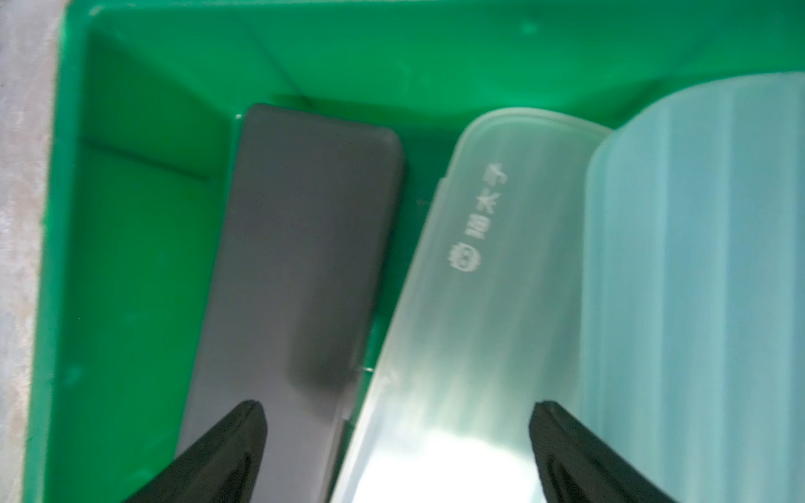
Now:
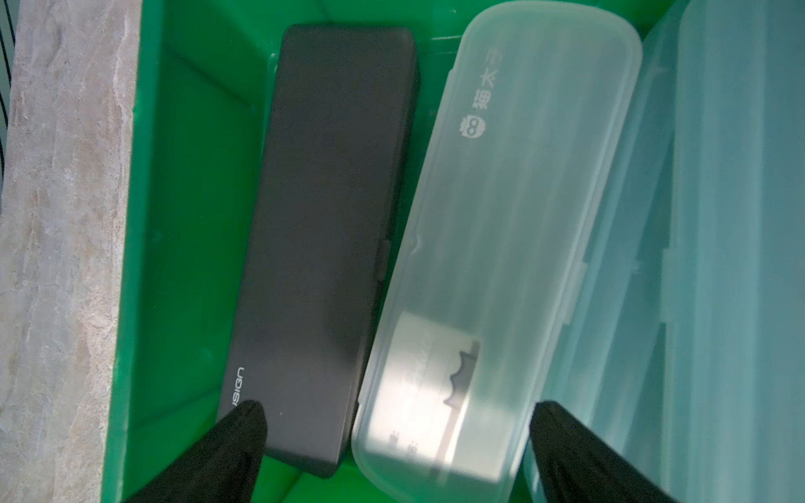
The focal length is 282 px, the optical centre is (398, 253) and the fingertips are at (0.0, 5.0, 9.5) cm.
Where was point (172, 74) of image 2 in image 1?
[95, 169]
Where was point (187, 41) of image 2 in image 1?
[117, 132]
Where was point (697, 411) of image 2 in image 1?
out of view
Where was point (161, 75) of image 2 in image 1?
[79, 173]
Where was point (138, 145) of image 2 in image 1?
[51, 238]
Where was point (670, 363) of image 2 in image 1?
out of view
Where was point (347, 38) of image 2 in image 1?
[322, 129]
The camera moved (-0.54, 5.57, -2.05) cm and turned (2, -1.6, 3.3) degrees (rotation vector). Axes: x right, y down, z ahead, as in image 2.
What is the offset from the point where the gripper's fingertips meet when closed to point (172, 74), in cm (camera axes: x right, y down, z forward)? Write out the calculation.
Same point in image 1: (95, 169)
Lens distortion: small
With the camera's turn undone = (95, 169) rotated by (-2, 1.6, -3.3) degrees = (110, 198)
Shift in y = 198 - 74 = 124 px
Pixels from centre = 198 - 253 = -55 px
Depth = (focal length * move down - pixels from centre * move ahead) / shift = (282 * 5.57 - (-55) * (-2.05)) / 124 = (1570.74 - 112.75) / 124 = 1457.99 / 124 = 11.8 cm
Right of the camera ≈ -9.5 cm
Down from the camera ≈ -7.0 cm
Offset = (right, down, depth) - fingertips = (-9.5, -7.0, 11.8) - (0.0, 5.0, 9.5) = (-9.5, -12.0, 2.3) cm
If I closed now, would that point be between the fingertips? no
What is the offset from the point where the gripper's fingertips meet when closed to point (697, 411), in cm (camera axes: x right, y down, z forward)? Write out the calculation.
Same point in image 1: out of view, so can't triangulate
Depth by eye ≈ 9.5 cm
Right of the camera ≈ 10.1 cm
Down from the camera ≈ 5.0 cm
Offset = (right, down, depth) - fingertips = (10.1, 5.0, 9.5) - (0.0, 5.0, 9.5) = (10.1, 0.0, 0.0) cm
If I closed now, would that point be between the fingertips? no
